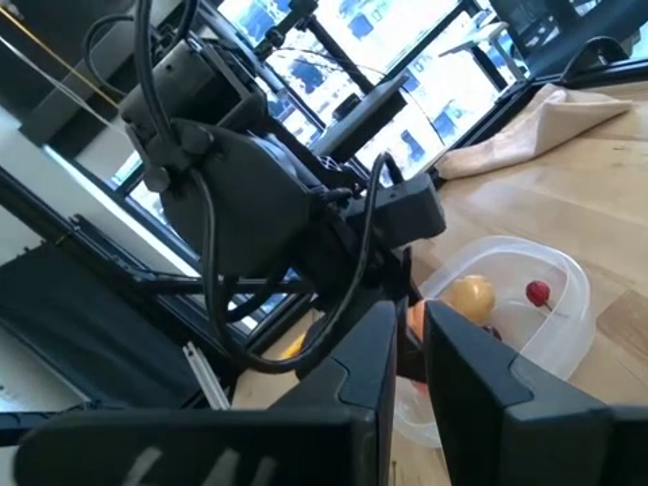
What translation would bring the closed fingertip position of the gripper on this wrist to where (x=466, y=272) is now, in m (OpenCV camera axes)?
(0.112, 0.009, 0.291)

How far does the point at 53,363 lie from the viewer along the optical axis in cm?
242.6

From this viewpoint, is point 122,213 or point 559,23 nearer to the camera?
point 559,23

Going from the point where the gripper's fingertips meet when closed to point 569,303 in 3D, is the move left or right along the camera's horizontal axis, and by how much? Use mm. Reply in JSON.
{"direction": "right", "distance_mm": 139}

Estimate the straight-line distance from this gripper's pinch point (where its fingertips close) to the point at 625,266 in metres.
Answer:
0.293

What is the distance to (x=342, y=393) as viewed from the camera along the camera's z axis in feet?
0.202

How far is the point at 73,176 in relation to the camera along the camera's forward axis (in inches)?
123.45

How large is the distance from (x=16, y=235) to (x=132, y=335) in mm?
907

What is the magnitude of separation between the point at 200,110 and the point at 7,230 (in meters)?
3.038

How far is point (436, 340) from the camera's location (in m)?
0.088

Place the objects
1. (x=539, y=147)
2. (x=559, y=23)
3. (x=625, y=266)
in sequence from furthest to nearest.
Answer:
(x=559, y=23), (x=539, y=147), (x=625, y=266)

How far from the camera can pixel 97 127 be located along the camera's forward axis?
3177 millimetres

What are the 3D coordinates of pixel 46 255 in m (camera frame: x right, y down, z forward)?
(-1.571, 0.074, 2.643)

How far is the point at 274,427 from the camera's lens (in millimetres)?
35

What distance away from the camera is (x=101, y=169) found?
326.4 cm

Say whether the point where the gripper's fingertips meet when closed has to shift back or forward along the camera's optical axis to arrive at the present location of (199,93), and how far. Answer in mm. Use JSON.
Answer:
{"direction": "forward", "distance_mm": 141}

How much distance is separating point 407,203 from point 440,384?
0.655 feet

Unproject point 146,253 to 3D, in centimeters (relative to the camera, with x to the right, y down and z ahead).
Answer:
(-123.3, 7.2, 319.2)

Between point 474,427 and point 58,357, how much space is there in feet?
9.292

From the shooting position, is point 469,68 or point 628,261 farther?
point 469,68

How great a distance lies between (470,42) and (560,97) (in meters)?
2.185

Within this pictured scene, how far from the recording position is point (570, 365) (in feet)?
0.881

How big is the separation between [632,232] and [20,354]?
2.879 m

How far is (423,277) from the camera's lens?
1.818 feet

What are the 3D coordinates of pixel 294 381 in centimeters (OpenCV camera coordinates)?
(-3.8, 19.0, 60.3)

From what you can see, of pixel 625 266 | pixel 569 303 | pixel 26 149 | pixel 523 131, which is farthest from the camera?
pixel 26 149

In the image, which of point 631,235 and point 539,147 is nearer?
point 631,235
